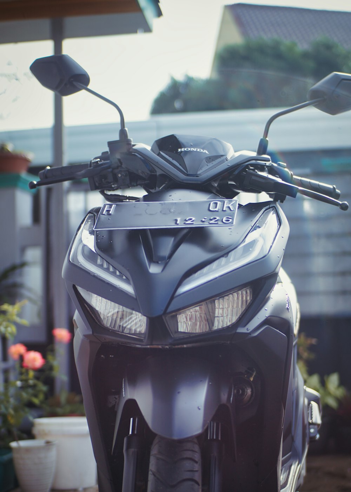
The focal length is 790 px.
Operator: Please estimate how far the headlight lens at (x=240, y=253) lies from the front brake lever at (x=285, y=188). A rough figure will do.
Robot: Around 21 cm, point to point.
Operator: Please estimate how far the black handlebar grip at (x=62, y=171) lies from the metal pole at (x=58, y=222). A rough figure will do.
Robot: Around 124 cm, point to point.
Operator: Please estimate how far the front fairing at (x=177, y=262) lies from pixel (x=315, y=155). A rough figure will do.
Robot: Around 206 cm, point to point.
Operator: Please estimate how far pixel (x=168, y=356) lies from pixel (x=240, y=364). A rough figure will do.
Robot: Around 12 cm, point to point.
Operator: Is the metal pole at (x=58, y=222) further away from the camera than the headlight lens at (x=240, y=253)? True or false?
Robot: true
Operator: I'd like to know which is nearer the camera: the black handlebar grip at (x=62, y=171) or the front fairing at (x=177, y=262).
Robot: The nearer one is the front fairing.
